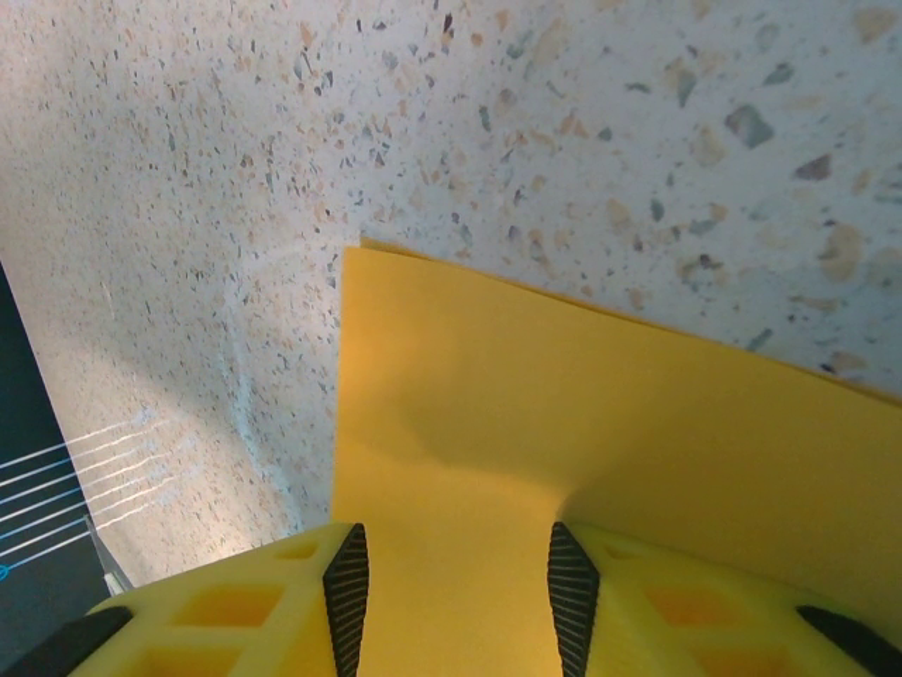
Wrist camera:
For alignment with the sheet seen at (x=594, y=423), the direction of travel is right.
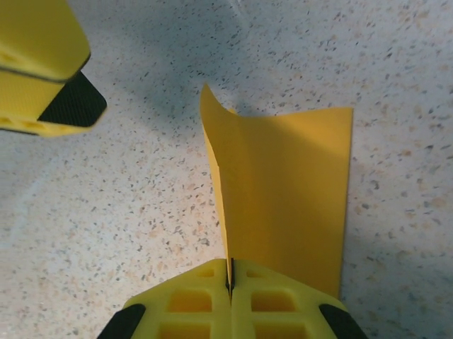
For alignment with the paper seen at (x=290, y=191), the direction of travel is right.
